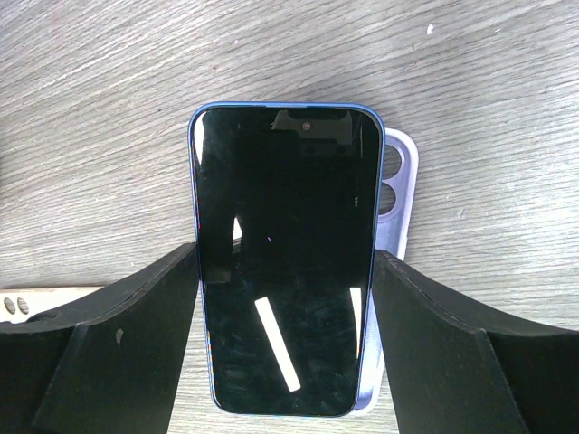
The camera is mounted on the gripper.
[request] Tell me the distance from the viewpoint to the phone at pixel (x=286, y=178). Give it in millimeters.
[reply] 132
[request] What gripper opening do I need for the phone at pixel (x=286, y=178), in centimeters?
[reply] 6.9
